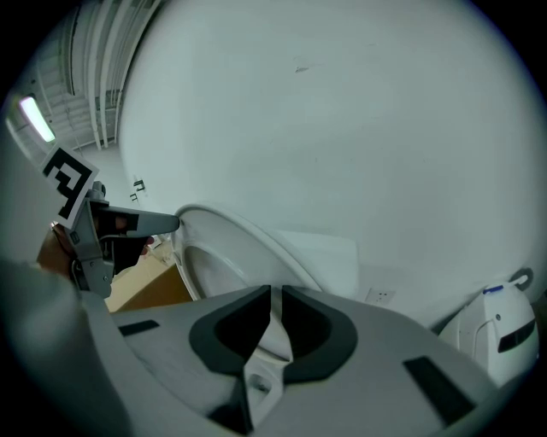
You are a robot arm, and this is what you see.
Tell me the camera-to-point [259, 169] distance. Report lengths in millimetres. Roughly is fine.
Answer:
320
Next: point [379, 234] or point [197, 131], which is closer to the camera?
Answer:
point [379, 234]
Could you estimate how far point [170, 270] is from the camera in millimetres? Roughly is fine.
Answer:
319
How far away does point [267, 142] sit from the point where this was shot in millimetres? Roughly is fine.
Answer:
280
